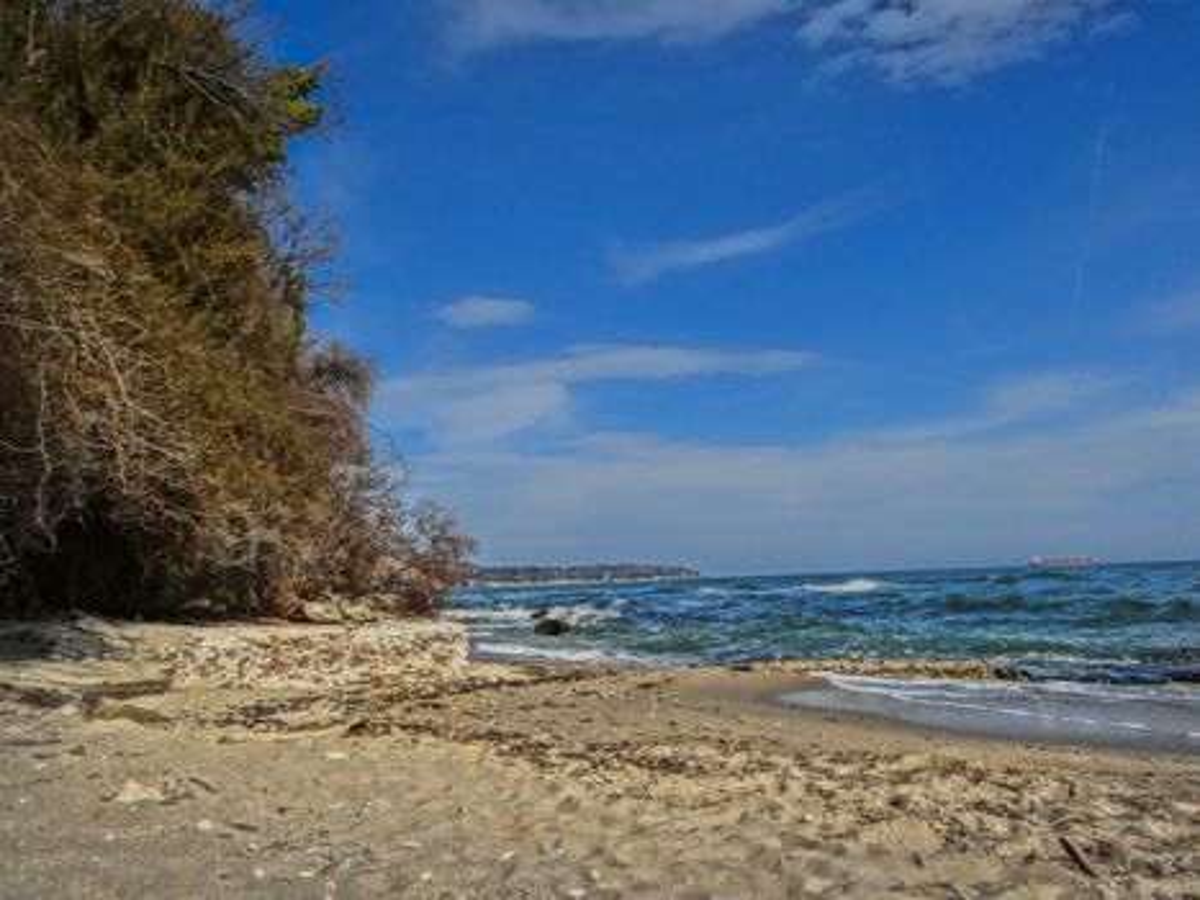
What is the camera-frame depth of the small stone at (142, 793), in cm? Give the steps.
Edge pixels: (113, 796), (165, 796)
Actual span across the line of sight: about 26.2 cm
Span in the image = 165 - 113 = 52 px
Focal length: about 1140 px
Depth = focal length * actual span / span in the image = 1140 * 26.2 / 52 = 574.4 cm
